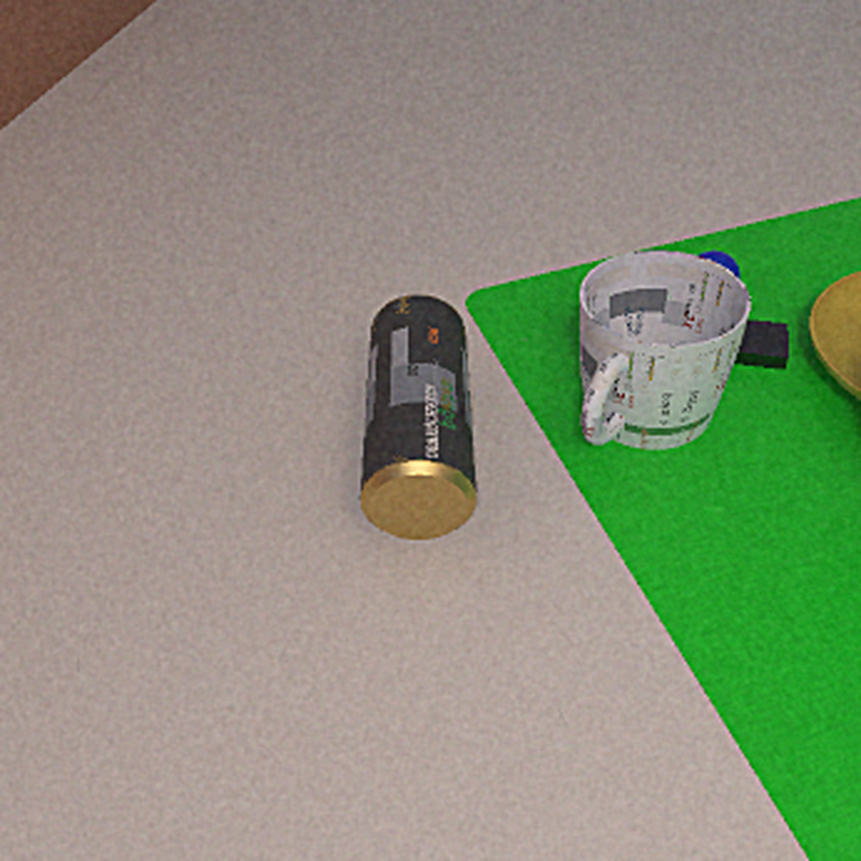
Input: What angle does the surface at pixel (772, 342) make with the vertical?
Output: About 89 degrees
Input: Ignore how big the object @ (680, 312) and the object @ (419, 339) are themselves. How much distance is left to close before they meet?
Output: About 2.1 in
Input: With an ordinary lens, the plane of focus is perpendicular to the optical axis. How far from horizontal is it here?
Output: About 47 degrees
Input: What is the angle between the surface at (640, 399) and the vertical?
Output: About 5 degrees
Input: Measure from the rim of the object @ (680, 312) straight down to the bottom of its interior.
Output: About 2.7 in
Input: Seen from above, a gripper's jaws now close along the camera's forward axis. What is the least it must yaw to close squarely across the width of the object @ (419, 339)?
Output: About 89 degrees
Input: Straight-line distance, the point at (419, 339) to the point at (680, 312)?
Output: About 5.7 in
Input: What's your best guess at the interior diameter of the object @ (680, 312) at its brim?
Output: About 3.1 in
